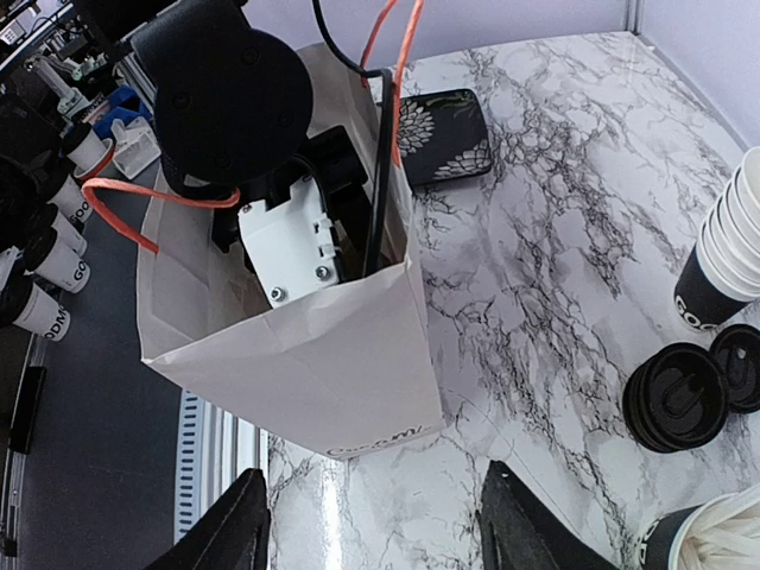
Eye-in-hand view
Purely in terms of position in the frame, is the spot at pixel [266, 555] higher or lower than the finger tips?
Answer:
lower
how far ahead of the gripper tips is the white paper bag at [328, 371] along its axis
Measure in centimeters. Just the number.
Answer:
9.9
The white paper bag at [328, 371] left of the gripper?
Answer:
yes
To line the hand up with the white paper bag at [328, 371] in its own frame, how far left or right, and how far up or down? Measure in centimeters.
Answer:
left by 2.1, then down by 4.0
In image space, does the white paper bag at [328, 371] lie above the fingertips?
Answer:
yes
